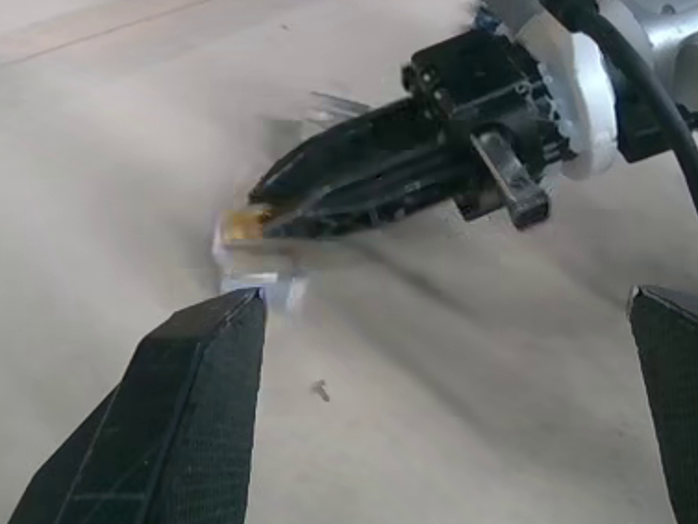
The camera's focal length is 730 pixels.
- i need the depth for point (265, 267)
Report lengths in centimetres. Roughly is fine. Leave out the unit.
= 27
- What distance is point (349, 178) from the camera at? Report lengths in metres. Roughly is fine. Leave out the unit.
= 0.25
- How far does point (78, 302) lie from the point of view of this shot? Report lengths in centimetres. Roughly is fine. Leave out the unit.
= 24
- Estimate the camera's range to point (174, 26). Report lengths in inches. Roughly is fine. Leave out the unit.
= 15
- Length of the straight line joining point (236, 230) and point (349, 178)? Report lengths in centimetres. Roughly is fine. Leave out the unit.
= 5
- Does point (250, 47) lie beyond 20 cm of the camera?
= Yes
